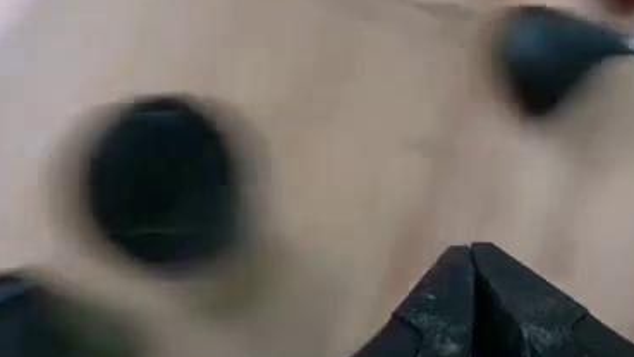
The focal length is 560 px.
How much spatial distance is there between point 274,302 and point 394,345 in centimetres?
16.9

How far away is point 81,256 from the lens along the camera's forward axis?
0.774 ft

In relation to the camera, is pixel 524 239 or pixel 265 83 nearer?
pixel 265 83

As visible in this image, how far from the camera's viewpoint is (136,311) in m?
0.23

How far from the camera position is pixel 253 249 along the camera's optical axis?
0.24m

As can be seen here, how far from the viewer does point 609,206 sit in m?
0.39

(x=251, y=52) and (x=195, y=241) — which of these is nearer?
(x=195, y=241)

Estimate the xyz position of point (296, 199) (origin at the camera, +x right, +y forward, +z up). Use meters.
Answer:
(-0.008, 0.243, -0.009)

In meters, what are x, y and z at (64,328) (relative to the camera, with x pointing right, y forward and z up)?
(-0.063, 0.155, -0.038)

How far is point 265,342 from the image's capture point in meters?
0.23

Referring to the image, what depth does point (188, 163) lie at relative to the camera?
0.14 metres

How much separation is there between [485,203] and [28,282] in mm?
311

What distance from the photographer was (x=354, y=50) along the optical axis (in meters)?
0.27

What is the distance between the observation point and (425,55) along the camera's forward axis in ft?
0.88

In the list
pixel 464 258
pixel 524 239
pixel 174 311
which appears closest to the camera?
pixel 464 258

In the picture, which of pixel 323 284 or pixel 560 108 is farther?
pixel 560 108

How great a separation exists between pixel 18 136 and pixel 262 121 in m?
0.10

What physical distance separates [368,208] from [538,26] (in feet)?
0.80

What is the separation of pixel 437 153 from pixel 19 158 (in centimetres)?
26.3

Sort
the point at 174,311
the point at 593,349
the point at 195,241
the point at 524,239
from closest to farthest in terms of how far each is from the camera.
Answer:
the point at 593,349, the point at 195,241, the point at 174,311, the point at 524,239

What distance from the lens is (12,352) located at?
0.14 m

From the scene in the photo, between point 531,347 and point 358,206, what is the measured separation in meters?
0.18

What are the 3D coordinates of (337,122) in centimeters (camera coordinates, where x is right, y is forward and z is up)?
(1.0, 25.5, 2.5)
